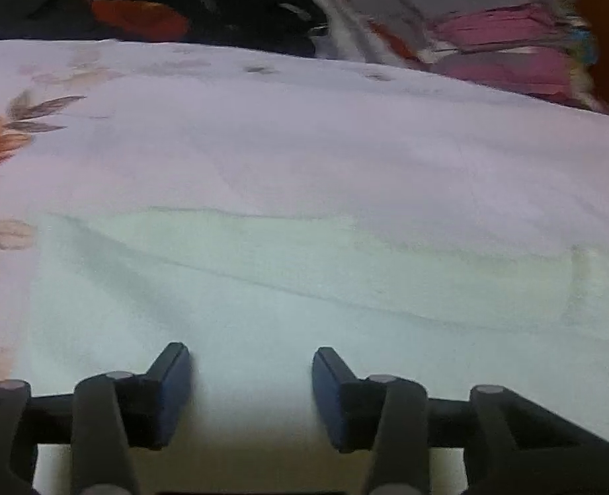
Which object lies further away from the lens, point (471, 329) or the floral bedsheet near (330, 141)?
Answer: The floral bedsheet near (330, 141)
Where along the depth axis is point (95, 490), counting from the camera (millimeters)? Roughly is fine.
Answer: Around 60 mm
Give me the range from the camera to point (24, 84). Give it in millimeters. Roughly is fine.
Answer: Around 273 mm
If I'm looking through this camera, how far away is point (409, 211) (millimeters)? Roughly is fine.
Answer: Around 262 mm
